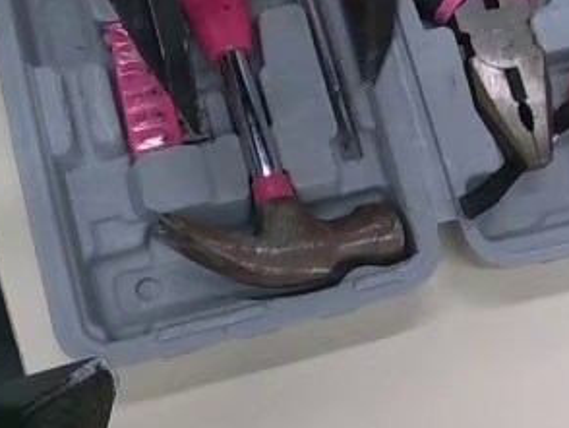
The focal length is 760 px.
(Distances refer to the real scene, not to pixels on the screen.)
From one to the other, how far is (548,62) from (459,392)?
115mm

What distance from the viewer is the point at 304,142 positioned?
241mm

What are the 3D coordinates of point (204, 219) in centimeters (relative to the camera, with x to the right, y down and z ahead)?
(-2.5, 0.2, 23.8)

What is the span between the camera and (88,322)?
0.729 ft

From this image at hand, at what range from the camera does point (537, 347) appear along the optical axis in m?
0.242

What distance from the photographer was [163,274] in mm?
241

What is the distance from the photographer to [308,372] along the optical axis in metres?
0.238

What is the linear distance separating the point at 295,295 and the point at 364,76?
67 millimetres

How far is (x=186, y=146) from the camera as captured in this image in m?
0.239

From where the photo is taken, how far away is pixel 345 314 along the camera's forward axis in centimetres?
24.4

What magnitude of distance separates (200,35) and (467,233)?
10.6 cm

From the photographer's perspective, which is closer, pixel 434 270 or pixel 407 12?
pixel 434 270

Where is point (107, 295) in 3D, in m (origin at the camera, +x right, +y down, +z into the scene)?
(-0.055, 0.026, 0.237)

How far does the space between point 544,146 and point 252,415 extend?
0.127m

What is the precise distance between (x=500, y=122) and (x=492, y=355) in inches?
2.95

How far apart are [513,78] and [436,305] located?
77mm

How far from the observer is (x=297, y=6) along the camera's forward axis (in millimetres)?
255

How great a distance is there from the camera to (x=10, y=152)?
0.840 feet

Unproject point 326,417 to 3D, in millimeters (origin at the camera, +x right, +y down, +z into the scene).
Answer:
(13, 65, 235)
